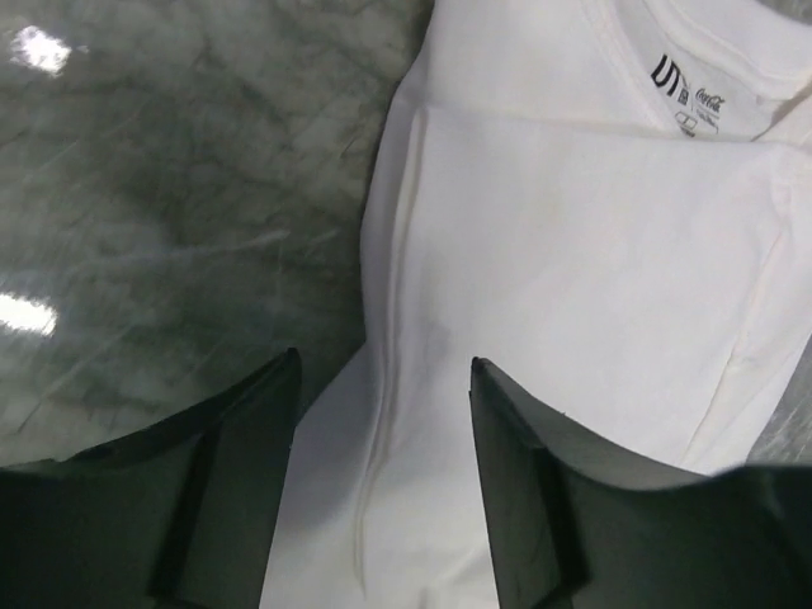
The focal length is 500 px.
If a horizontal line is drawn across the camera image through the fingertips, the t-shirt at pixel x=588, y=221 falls above it.
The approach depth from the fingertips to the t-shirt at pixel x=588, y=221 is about 7 centimeters.
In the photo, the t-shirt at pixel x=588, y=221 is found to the right of the gripper.
